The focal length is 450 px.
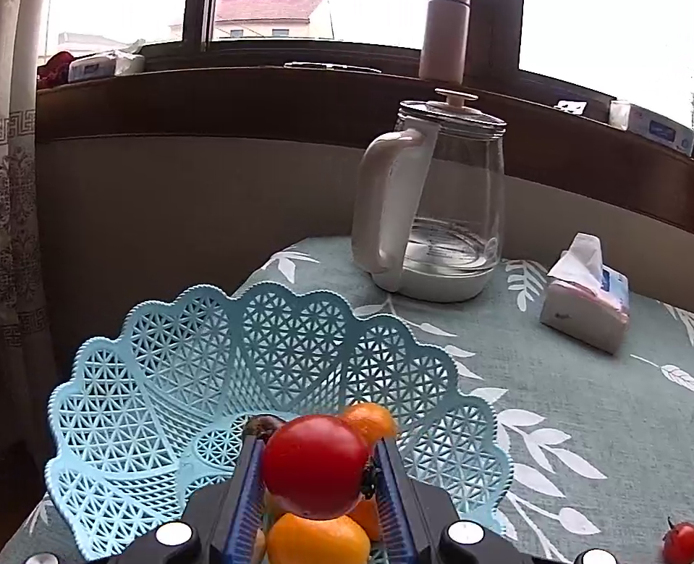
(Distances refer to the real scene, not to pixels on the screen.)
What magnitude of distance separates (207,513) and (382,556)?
0.137 m

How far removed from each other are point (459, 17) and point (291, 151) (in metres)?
0.329

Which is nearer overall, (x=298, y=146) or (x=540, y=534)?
(x=540, y=534)

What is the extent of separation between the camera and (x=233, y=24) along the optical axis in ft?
2.473

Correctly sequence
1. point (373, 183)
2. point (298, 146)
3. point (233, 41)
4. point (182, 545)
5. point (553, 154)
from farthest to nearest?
point (233, 41)
point (298, 146)
point (553, 154)
point (373, 183)
point (182, 545)

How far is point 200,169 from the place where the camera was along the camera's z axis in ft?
2.274

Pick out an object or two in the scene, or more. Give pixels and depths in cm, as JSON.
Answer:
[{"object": "kettle", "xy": [454, 205], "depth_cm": 43.5}, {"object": "tomato", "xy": [317, 465], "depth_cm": 10.4}, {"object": "basket", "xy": [147, 415], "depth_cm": 21.4}]

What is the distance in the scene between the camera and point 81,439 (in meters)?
0.166

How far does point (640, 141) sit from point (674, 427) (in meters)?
0.446

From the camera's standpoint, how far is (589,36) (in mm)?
637

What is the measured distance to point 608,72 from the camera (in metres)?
0.652

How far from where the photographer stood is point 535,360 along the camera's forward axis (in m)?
0.355

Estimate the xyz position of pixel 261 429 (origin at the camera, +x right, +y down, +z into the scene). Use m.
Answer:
(-0.040, 0.070, 0.201)

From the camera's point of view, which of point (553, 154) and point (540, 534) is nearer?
point (540, 534)

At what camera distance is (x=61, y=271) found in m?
0.829

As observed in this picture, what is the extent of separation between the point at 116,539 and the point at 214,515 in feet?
0.321

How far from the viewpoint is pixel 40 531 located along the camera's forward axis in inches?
6.06

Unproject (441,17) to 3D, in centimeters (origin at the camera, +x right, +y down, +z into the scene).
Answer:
(14.1, -38.7, 55.5)
